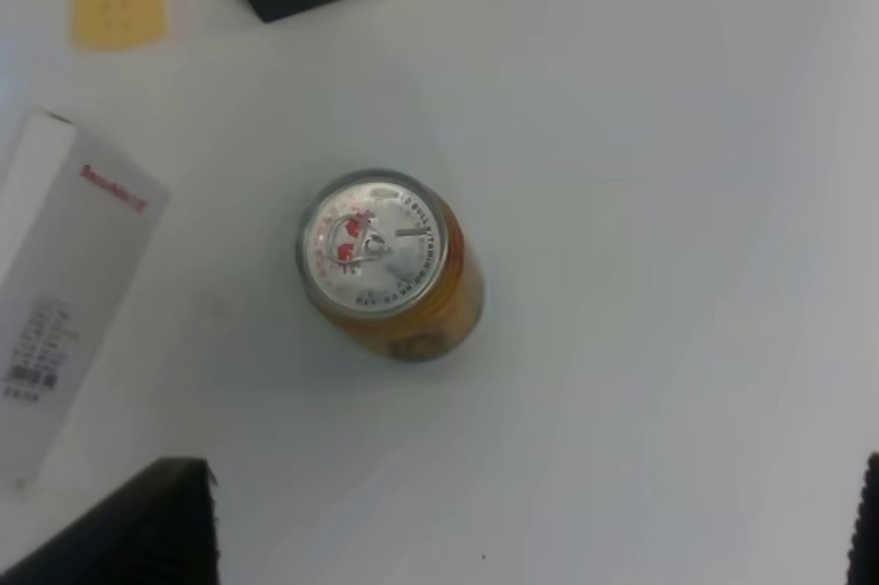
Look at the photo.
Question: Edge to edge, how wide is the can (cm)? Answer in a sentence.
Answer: Edge to edge, the can spans 6.1 cm.

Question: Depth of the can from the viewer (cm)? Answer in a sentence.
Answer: The depth of the can is 37.1 cm.

